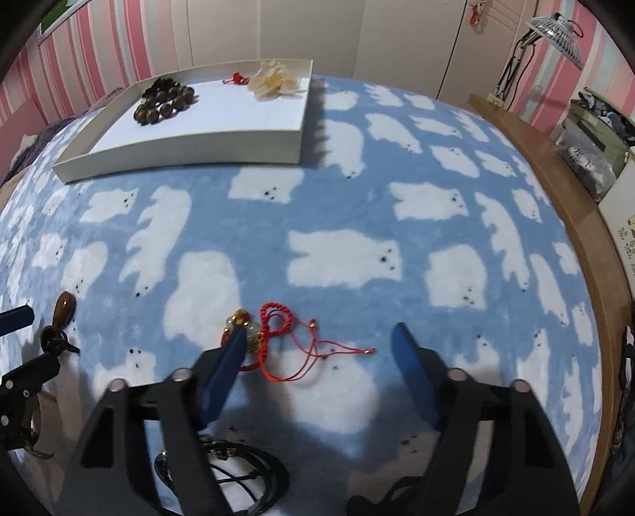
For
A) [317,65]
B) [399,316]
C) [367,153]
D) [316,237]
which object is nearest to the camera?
[399,316]

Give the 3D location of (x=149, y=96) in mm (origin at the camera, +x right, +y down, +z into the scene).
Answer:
(-268, -262, 251)

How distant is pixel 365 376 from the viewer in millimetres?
121

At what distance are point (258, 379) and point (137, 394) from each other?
66 mm

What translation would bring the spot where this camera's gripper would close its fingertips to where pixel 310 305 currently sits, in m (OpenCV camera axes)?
(-0.005, -0.011, 0.009)

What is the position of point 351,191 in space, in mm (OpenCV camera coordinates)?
(26, -54, 185)

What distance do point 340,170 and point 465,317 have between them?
0.496 ft

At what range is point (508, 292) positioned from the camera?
15.0 cm

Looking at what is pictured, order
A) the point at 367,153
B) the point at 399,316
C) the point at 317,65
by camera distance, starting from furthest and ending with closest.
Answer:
the point at 317,65
the point at 367,153
the point at 399,316

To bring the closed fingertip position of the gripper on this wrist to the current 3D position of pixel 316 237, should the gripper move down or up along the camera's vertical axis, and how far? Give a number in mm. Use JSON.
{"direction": "up", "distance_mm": 52}

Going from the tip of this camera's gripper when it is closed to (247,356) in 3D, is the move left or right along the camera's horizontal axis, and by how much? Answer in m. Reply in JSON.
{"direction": "left", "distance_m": 0.039}

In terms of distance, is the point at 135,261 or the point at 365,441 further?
the point at 135,261

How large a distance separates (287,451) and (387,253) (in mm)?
136

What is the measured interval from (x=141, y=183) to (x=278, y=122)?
153 millimetres

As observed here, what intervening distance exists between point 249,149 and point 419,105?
0.28 m

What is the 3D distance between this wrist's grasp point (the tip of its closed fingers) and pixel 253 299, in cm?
4.2

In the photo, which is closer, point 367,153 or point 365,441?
point 365,441

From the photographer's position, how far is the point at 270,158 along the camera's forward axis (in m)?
0.19

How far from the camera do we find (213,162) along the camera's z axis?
0.630 ft

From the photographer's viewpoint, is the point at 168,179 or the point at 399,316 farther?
the point at 168,179

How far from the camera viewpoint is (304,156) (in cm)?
20.2

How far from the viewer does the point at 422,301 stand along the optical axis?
14.4cm

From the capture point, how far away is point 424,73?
2.474ft

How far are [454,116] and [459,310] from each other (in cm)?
32.3

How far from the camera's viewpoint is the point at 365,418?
0.358 ft

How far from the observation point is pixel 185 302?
5.17 inches

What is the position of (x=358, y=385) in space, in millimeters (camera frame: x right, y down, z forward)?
(22, 67, 118)
